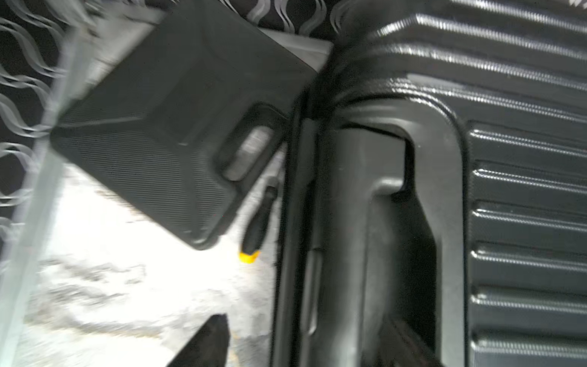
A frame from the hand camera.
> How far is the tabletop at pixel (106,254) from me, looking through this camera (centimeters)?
Maybe 29.0 centimeters.
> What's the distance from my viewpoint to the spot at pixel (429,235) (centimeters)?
It's about 12.2 centimeters away.
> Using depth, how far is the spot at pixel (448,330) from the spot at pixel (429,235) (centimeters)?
About 4.1 centimeters apart.
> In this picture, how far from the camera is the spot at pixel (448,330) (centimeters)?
Its depth is about 11.1 centimeters.
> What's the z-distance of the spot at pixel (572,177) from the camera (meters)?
Its depth is about 0.132 meters.
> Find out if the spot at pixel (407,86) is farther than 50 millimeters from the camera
yes
